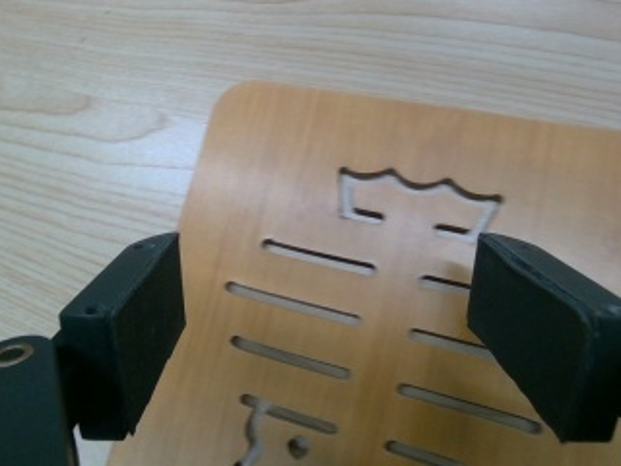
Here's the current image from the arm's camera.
what depth is the surface at (142,43) at
In meters, please. Tell me briefly.

Maybe 0.154 m.

Give me the depth of the surface at (303,22). In meters, please. Tell me briefly.

The camera is 0.145 m from the surface at (303,22).

Which of these is closer to the viewer: the surface at (171,115) or the surface at (257,418)? Tell me briefly.

The surface at (257,418), it seems.

